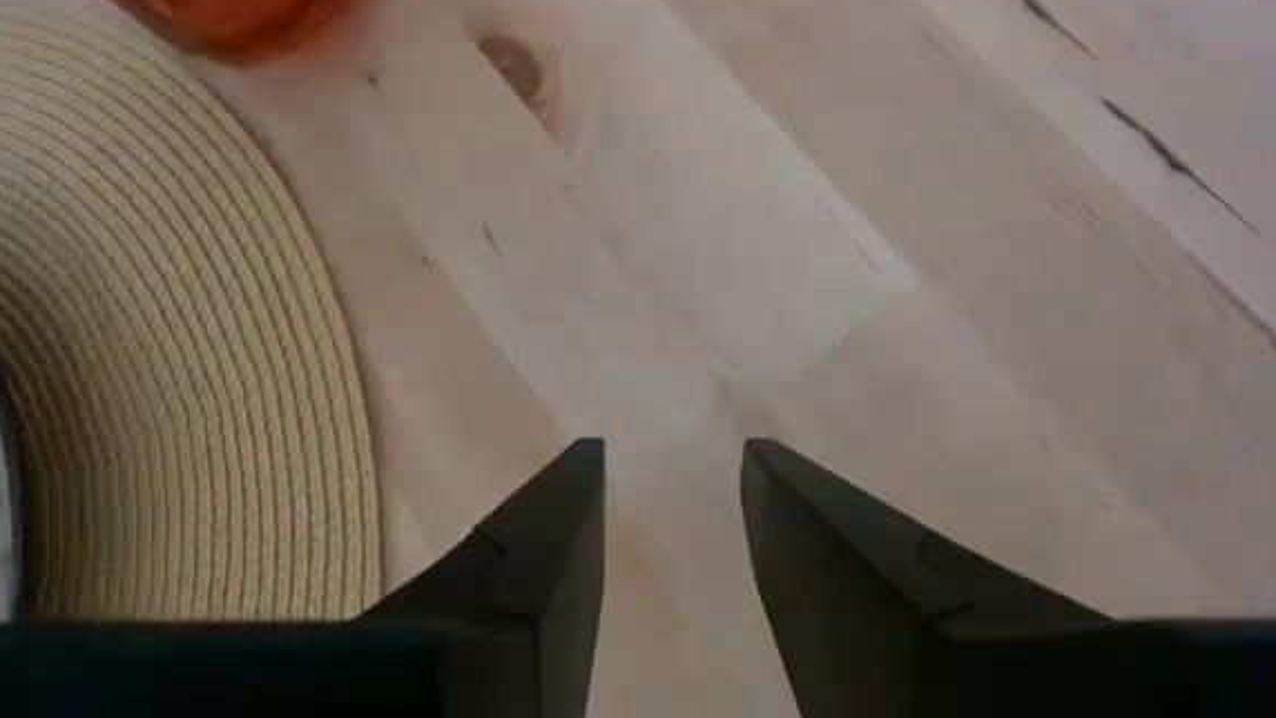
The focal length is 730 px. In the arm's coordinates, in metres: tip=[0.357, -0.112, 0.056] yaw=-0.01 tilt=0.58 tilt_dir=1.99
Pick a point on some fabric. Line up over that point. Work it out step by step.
Fabric: at (88, 190)
Spot straight below the gripper: (720, 462)
Offset right in the picture ≈ -0.189 m
Offset up in the picture ≈ 0.082 m
Picture right, in the arm's axes = (cos(yaw), sin(yaw)) = (cos(-0.01), sin(-0.01)) = (1.000, -0.010)
Picture up, in the arm's axes = (-sin(yaw), cos(yaw)) = (0.010, 1.000)
Move = offset right × picture right + offset up × picture up = -0.189 × (1.000, -0.010) + 0.082 × (0.010, 1.000) = (-0.188, 0.084) m
New position = tip + move = (0.357, -0.112) + (-0.188, 0.084) = (0.169, -0.028) m
Length of the move = √((-0.188)² + 0.084²) = 0.206 m
Lined up already (within 0.02 m)? 0.206 ≥ 0.02, so no
